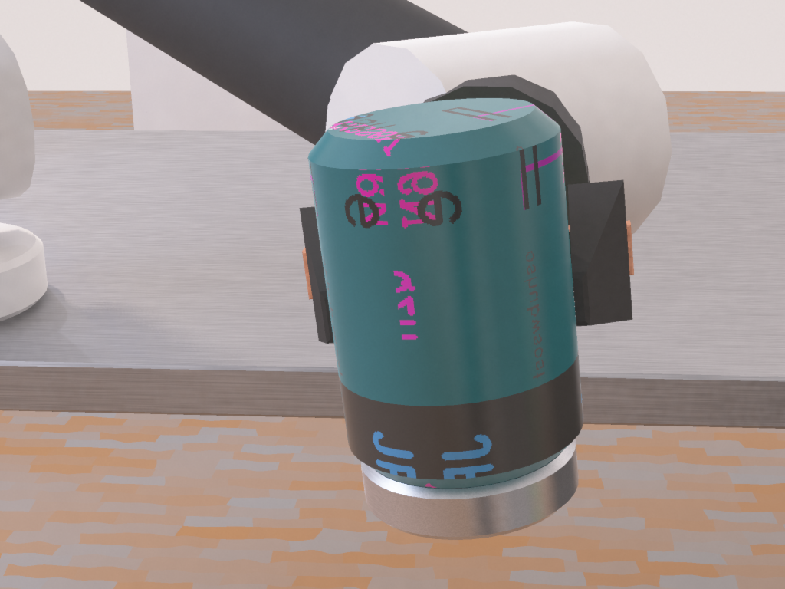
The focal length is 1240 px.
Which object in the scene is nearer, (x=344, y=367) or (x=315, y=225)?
(x=344, y=367)

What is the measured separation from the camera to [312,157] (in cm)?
31.7

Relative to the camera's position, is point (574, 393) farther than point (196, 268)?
No

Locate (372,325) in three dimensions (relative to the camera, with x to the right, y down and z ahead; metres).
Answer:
(-0.005, 0.008, 0.312)

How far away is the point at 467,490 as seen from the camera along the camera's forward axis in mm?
322

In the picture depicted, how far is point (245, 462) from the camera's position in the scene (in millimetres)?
2088

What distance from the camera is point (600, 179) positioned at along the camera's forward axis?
1.692ft

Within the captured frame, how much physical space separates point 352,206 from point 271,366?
0.38 meters

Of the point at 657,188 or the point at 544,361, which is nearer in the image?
the point at 544,361

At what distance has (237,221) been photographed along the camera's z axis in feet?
3.12

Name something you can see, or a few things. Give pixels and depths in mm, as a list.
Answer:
- jar (452, 312): 303 mm

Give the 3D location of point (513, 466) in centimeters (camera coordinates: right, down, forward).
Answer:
(3.1, 4.4, 31.8)

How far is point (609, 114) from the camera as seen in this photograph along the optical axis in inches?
20.22

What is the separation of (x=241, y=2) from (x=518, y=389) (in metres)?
0.31

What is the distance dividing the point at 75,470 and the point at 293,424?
391 millimetres

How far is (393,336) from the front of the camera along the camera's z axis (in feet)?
1.01

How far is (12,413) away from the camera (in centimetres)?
228.8

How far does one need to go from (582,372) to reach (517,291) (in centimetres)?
36.2
